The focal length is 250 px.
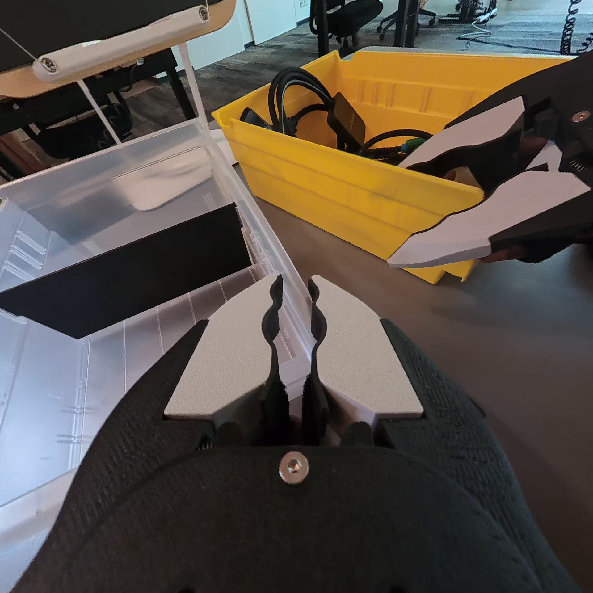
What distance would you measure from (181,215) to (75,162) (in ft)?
0.388

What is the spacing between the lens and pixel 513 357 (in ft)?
0.594

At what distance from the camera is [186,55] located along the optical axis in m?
0.358

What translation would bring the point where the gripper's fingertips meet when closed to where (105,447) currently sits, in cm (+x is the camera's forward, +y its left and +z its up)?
(-8.7, 4.3, -4.4)

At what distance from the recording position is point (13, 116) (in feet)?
3.467

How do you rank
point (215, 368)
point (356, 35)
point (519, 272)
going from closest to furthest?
point (215, 368)
point (519, 272)
point (356, 35)

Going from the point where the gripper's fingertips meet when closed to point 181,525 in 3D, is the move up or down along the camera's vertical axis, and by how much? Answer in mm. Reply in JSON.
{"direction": "down", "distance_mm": 49}

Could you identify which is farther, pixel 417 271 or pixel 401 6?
pixel 401 6

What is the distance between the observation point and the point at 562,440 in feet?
0.494

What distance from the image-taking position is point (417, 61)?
28.0 centimetres

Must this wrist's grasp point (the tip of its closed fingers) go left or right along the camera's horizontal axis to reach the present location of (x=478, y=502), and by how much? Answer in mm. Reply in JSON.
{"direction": "right", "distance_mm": 35}

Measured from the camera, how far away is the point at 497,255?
0.482ft

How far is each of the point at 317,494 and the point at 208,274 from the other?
22.9 centimetres

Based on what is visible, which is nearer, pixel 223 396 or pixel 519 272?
pixel 223 396

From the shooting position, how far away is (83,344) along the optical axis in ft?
0.797

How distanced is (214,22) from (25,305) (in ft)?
1.359

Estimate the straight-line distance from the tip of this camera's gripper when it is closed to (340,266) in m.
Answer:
0.122

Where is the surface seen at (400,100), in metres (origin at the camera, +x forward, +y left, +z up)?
(0.314, -0.132, 0.247)

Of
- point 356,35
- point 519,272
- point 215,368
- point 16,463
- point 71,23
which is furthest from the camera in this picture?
point 356,35

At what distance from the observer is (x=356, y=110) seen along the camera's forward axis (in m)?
0.354

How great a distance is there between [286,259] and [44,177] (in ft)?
0.960

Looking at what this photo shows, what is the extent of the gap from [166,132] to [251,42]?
5.329 m

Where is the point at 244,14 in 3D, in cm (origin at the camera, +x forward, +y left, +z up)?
(366.8, 76.7, 415.9)

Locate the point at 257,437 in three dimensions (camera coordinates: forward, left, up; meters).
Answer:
(0.171, 0.027, -0.097)

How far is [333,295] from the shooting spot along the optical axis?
4.25 inches

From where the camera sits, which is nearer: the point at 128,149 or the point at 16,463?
the point at 16,463

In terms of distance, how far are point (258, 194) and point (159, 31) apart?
0.216 meters
